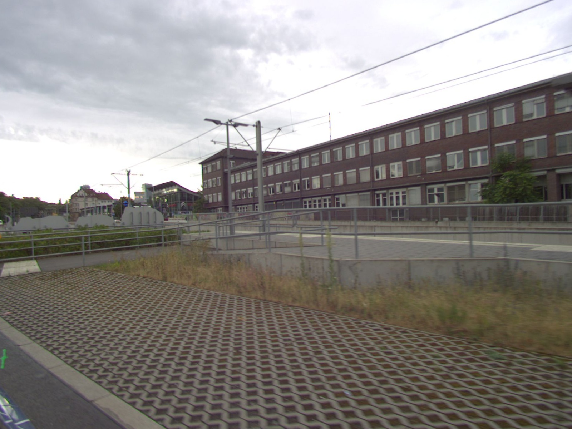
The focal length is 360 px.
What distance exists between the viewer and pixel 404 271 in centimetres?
609

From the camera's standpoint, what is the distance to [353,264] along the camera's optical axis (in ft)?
20.2

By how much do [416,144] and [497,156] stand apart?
1064 cm

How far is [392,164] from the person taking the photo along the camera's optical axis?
160 ft

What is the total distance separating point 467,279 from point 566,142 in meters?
44.6

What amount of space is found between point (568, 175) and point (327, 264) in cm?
3932

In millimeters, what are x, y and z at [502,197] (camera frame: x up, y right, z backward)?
(1639, 21188, -35528)

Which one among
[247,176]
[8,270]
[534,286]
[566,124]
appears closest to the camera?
[534,286]

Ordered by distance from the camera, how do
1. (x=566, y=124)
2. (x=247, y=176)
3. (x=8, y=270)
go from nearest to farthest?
(x=8, y=270) < (x=566, y=124) < (x=247, y=176)

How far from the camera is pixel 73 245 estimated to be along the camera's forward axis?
13752mm

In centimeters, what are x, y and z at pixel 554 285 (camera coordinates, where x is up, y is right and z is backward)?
(-104, 407, -553)

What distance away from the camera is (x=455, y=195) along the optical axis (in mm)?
42261

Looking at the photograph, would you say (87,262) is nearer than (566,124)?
Yes

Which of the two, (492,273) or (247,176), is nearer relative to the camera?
(492,273)

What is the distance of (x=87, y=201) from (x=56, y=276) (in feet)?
255

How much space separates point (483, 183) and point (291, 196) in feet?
110

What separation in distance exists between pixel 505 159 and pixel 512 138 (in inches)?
117

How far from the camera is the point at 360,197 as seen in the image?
53.5 metres

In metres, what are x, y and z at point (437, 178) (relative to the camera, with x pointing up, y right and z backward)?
(4.27, 18.36, -43.85)

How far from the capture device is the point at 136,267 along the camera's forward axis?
31.6ft

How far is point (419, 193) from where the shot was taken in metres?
45.9

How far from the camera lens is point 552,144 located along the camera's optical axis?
3474 cm

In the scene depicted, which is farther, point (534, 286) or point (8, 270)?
point (8, 270)
